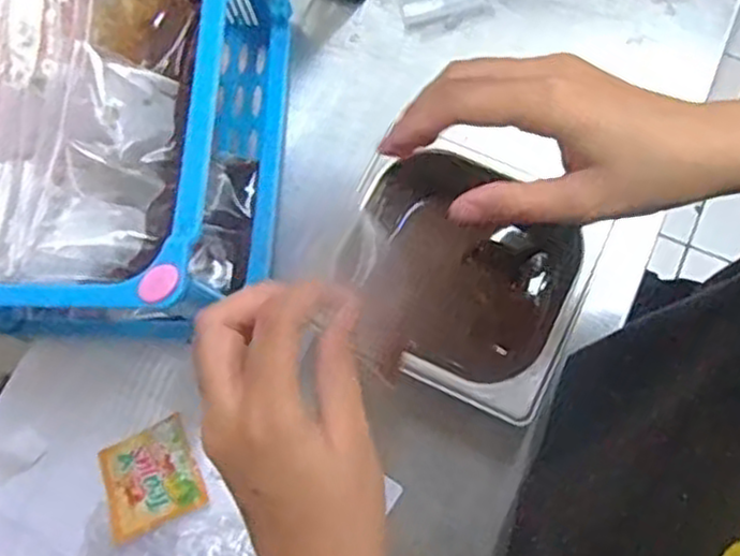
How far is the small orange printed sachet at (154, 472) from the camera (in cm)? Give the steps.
Endpoints: (105, 499), (197, 457)
Physical size ~ 7.6 cm
Size in pixels = sqrt((197 - 105)**2 + (499 - 457)**2) = 101 px
Focal length ~ 780 px
Distance from the camera = focal length * physical size / size in pixels = 780 * 7.6 / 101 = 58.7 cm
